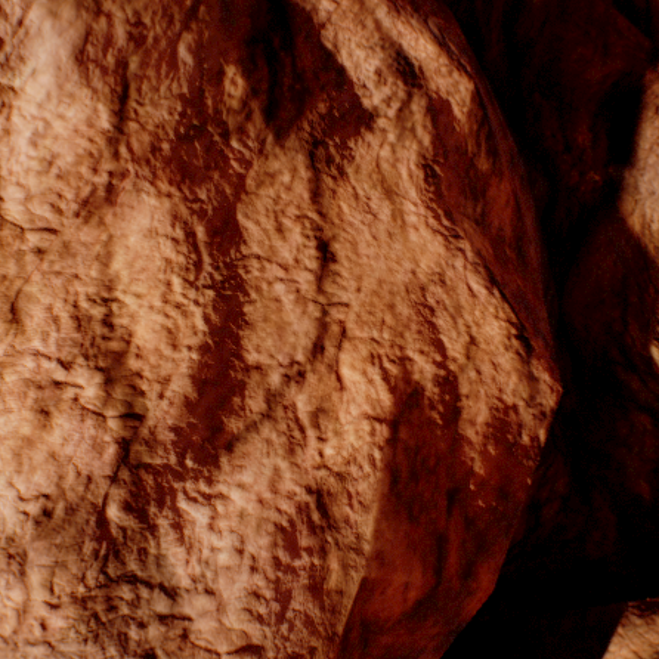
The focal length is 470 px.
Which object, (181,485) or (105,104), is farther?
(105,104)

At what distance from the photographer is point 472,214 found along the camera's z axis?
2.95 m

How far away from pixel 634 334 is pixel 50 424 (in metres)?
4.91

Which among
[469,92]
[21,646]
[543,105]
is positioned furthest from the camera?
[543,105]

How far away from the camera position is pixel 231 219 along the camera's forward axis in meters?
2.14

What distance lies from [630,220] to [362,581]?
4633 millimetres

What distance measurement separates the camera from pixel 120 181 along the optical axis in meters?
1.98

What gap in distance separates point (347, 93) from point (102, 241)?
1.61 metres

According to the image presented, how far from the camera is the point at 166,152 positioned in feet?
6.85

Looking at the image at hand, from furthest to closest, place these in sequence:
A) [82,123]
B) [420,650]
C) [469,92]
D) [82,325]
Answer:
[469,92], [420,650], [82,123], [82,325]

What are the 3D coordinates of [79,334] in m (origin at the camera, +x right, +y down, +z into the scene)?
(-0.93, 0.02, 1.77)

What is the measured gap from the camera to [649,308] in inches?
185

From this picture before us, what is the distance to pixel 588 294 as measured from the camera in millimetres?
4470

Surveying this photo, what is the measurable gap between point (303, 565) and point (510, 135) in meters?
3.53

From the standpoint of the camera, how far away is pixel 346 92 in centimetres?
265

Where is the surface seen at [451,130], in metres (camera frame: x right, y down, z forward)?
(0.76, -1.24, 2.89)

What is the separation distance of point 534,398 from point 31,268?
239 cm

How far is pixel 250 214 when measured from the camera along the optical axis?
2.20 metres

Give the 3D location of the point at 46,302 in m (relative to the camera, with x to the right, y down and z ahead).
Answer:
(-1.06, -0.11, 1.78)

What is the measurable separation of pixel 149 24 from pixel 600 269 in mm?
4270

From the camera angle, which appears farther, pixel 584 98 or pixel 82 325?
pixel 584 98

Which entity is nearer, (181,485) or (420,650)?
(181,485)

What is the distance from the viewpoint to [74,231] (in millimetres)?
1890
